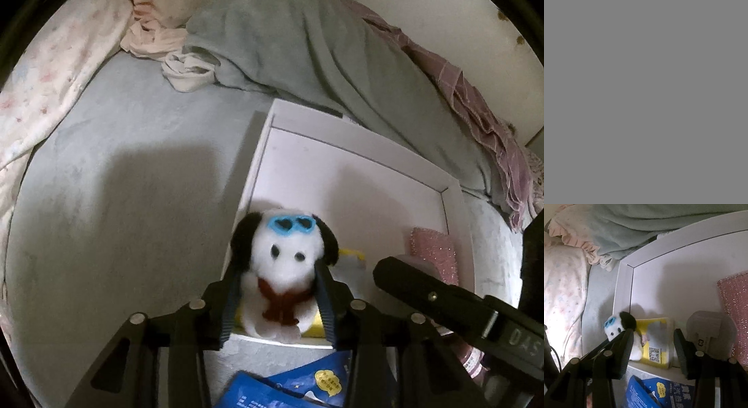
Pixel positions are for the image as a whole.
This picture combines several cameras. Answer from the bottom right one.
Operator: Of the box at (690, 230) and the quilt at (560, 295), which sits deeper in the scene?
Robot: It would be the quilt.
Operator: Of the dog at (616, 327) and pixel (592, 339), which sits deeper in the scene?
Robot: It would be pixel (592, 339).
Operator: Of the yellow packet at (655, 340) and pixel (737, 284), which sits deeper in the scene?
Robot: It would be the yellow packet at (655, 340).
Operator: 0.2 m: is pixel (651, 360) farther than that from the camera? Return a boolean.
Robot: false
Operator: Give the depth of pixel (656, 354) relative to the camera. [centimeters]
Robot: 14.2 cm.
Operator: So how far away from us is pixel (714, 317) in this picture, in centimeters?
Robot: Estimated at 9.7 cm.
